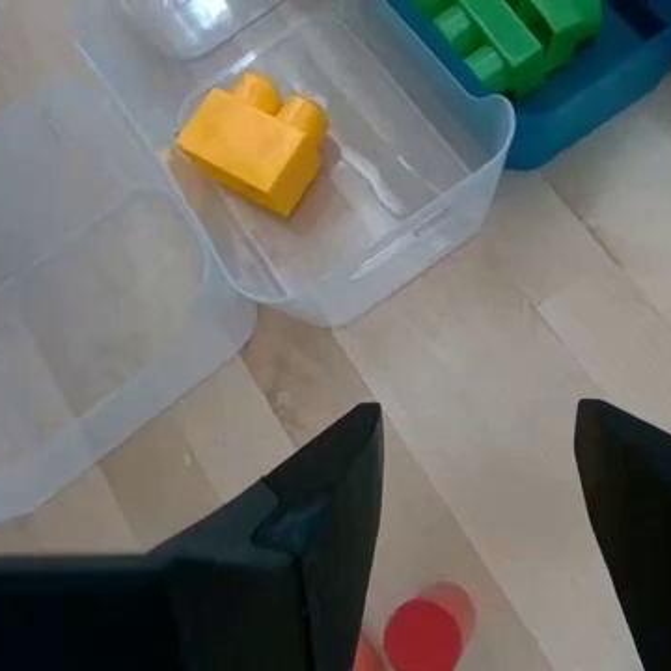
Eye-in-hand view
Which of the red block at (425, 630) or the yellow block at (254, 144) does not have the other one to its right, from the camera's view?
the red block

To make the red block at (425, 630)'s bounding box enclose the yellow block at (254, 144) as well, do you extend it on the left or right side?
left

